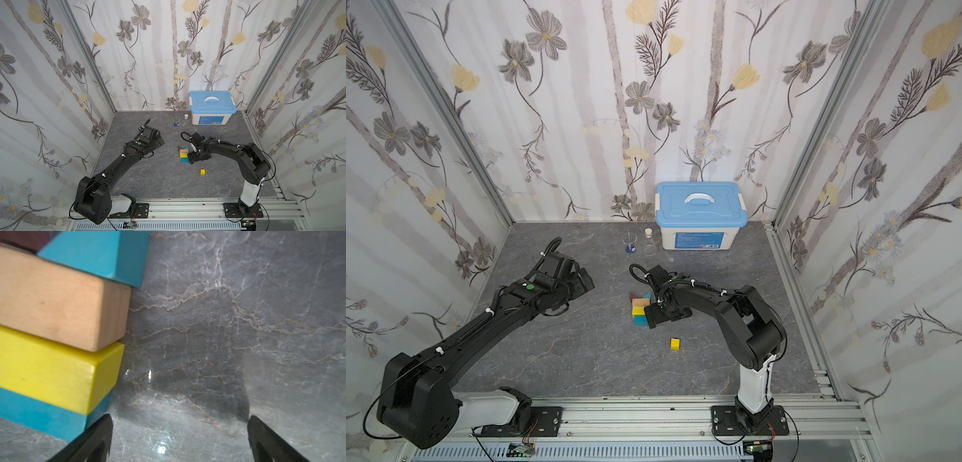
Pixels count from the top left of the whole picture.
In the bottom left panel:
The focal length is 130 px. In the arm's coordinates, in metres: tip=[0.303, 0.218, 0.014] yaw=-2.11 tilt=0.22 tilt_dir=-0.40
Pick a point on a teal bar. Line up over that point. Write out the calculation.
Teal bar: pixel (37, 417)
Where the gripper would land: (179, 416)
Error right in the picture ≈ -0.077 m
Error up in the picture ≈ 0.019 m
Picture right, in the arm's axes = (cos(yaw), sin(yaw)) = (cos(-2.11), sin(-2.11)) = (-0.513, -0.858)
Picture up, in the arm's axes = (-sin(yaw), cos(yaw)) = (0.858, -0.513)
Move = error right * picture right + error up * picture up = -0.077 * (-0.513, -0.858) + 0.019 * (0.858, -0.513) = (0.056, 0.056) m
Target = tip + move = (0.303, 0.218) + (0.056, 0.056) = (0.359, 0.274) m
Length of the move = sqrt(0.056^2 + 0.056^2) = 0.079 m
Lined up to begin with (within 0.02 m)? 0.079 >= 0.02, so no
